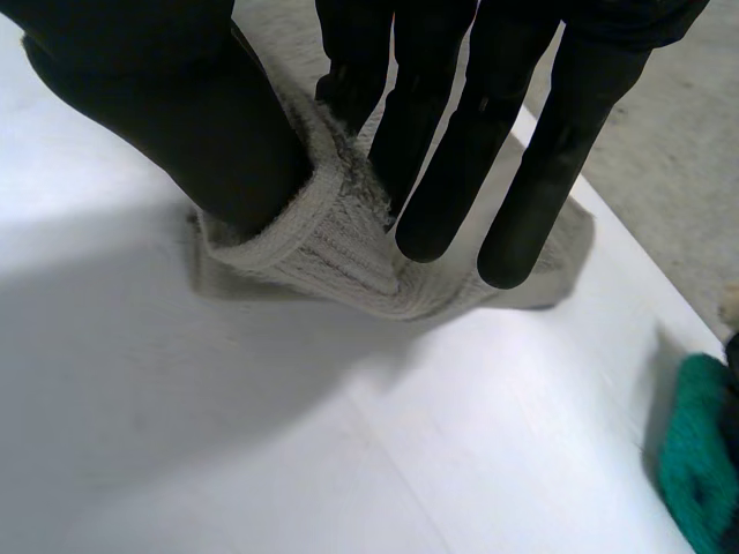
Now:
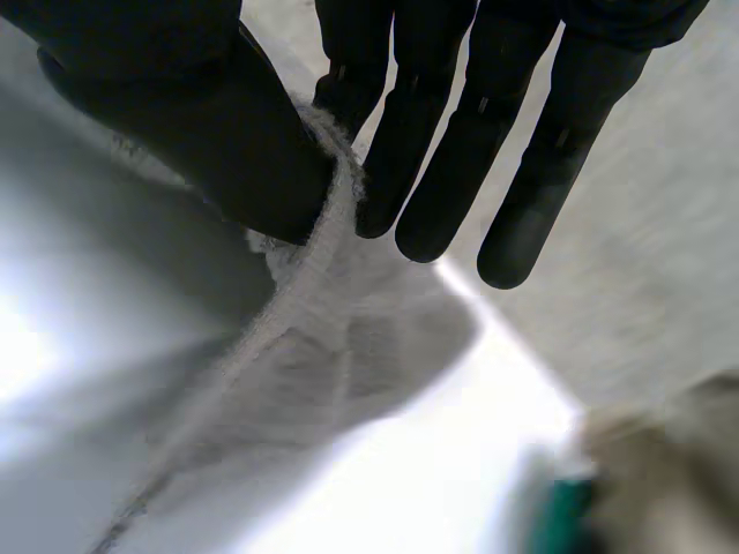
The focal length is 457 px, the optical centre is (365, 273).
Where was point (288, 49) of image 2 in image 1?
out of view
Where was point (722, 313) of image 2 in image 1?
out of view
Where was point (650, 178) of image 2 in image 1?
out of view
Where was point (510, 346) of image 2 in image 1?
[637, 239]
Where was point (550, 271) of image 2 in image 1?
[694, 157]
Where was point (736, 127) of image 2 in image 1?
out of view
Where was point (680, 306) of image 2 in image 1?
out of view
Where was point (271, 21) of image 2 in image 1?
out of view
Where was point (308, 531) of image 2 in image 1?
[504, 342]
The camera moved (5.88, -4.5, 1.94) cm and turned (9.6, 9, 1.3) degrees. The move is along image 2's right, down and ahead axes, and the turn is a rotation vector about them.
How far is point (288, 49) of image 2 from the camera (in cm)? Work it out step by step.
Same point in image 1: out of view, so can't triangulate
Depth by eye ≈ 68.8 cm
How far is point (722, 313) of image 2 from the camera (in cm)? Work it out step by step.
Same point in image 1: out of view, so can't triangulate
Depth by eye ≈ 48.8 cm
